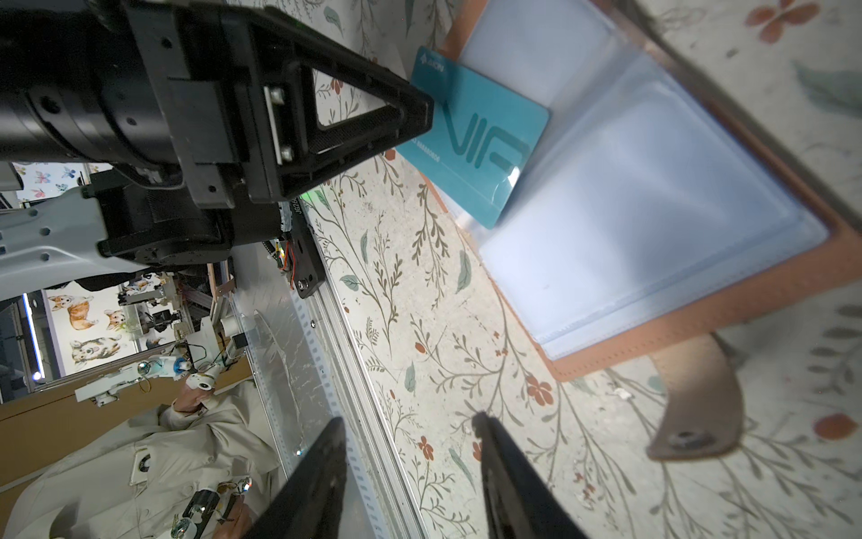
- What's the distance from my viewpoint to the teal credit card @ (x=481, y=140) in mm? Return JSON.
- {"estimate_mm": 147}
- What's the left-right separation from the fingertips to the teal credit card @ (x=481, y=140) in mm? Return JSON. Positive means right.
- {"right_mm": 30}
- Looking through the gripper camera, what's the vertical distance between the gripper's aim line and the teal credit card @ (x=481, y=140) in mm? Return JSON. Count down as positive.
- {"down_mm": -73}
